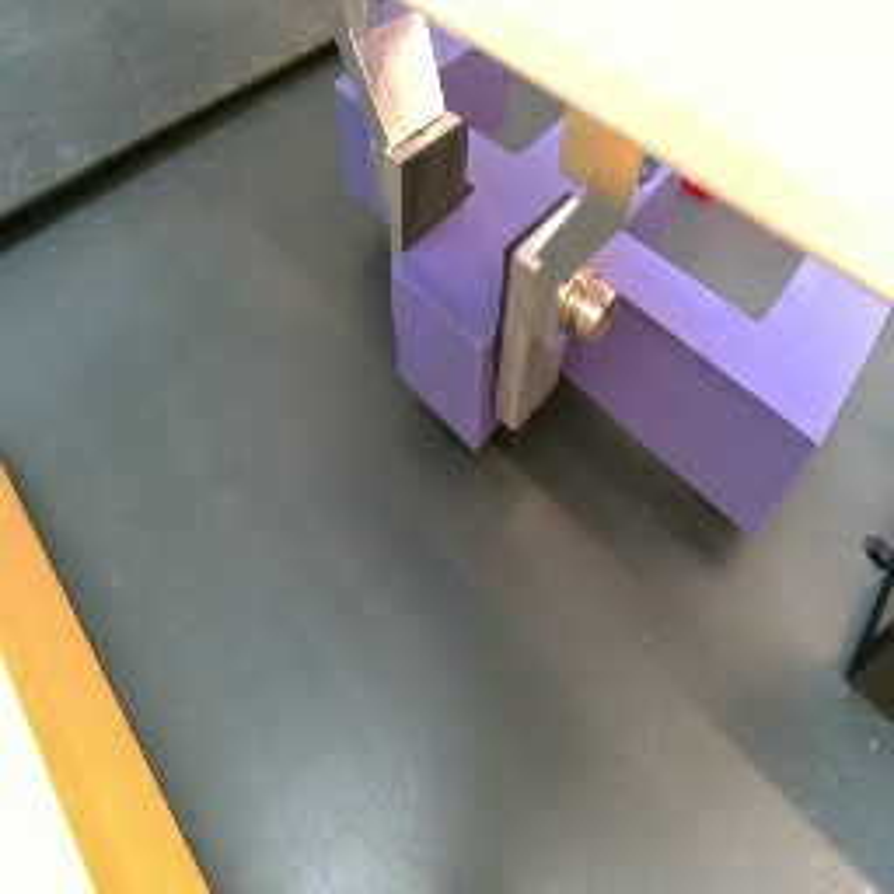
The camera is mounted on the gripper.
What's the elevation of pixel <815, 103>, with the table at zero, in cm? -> 9.5
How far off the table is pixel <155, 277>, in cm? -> 0.0
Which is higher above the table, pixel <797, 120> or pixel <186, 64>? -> pixel <797, 120>
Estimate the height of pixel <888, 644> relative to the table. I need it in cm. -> 1.5
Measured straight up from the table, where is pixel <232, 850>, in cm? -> 0.0
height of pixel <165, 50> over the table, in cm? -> 2.4
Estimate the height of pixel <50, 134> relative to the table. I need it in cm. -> 1.9
